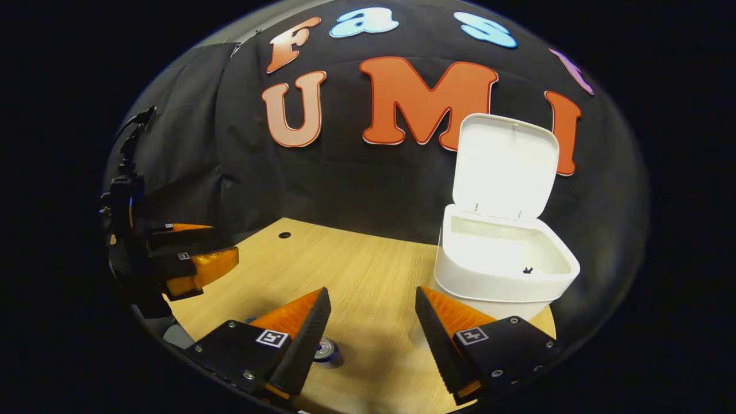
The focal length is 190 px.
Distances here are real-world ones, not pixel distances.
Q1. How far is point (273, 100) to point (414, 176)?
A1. 60.3 cm

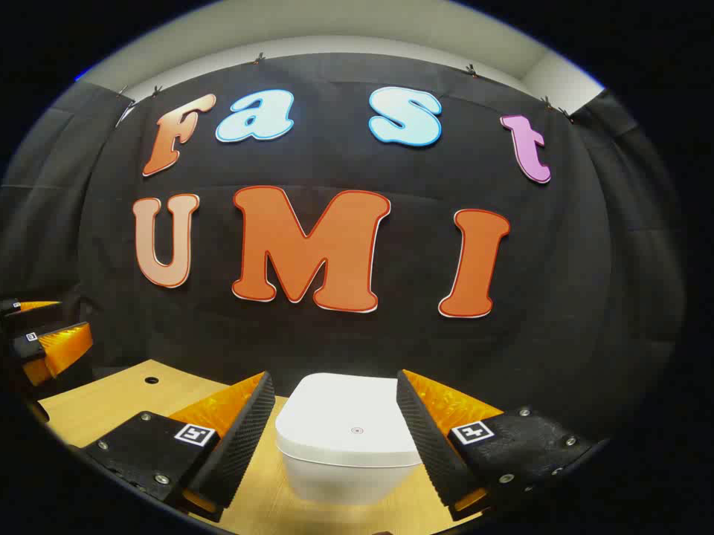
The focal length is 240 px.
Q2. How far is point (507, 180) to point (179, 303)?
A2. 101.4 cm

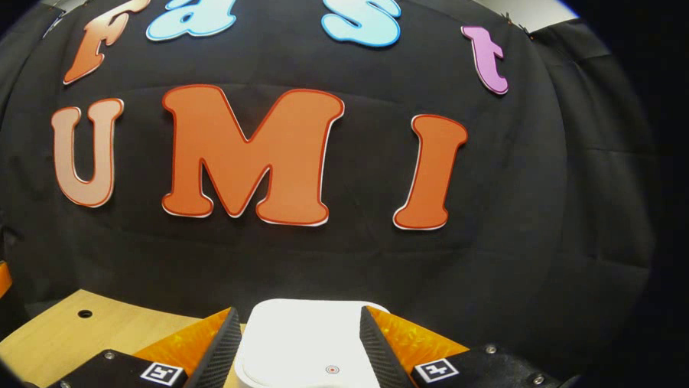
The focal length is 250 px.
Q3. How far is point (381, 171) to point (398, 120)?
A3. 13.3 cm

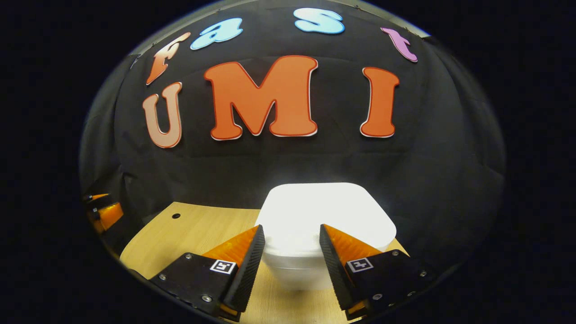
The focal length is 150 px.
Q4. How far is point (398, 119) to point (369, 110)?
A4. 14.9 cm

